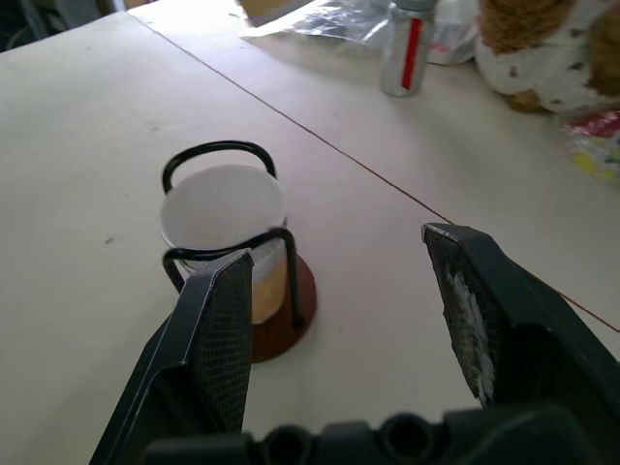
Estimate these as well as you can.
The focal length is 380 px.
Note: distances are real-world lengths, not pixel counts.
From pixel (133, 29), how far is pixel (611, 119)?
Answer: about 61.1 centimetres
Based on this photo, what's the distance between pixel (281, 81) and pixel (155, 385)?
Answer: about 46.8 centimetres
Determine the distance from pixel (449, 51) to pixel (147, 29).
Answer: about 43.1 centimetres
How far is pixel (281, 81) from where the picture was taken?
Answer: about 47.7 centimetres
